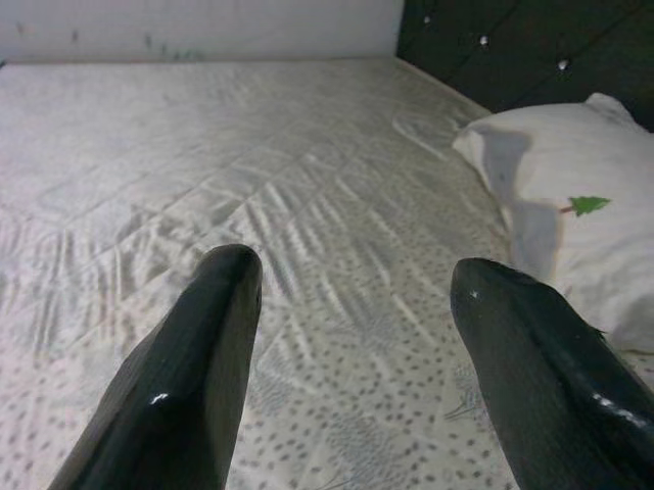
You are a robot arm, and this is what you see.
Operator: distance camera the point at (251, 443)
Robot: 39.9 cm
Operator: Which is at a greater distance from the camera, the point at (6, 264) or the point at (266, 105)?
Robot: the point at (266, 105)
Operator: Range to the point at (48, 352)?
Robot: 45.6 cm
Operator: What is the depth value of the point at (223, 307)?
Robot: 7.4 cm
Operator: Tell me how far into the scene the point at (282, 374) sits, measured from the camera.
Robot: 46.1 cm
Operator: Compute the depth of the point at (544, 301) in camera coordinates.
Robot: 7.5 cm
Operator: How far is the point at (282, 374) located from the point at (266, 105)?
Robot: 79.2 cm
